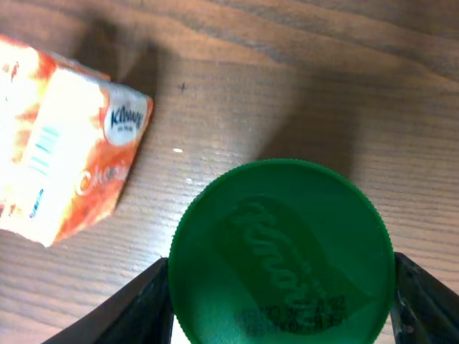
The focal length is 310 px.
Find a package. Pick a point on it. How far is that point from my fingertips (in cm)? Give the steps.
Where the fingertips would meet: at (275, 284), depth ~ 9.5 cm
Package: at (93, 118), depth ~ 12.6 cm
Forward = object depth - fingertip depth = 12.6 - 9.5 = 3.1 cm
Right of the fingertips ~ -7.5 cm
Down from the fingertips ~ -5.6 cm
Distance = sqrt(forward**2 + right**2 + down**2) = sqrt(3.1**2 + (-7.5)**2 + (-5.6)**2) = 9.9 cm
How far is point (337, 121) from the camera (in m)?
0.169
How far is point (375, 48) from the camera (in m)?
0.165
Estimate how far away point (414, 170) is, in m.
0.169
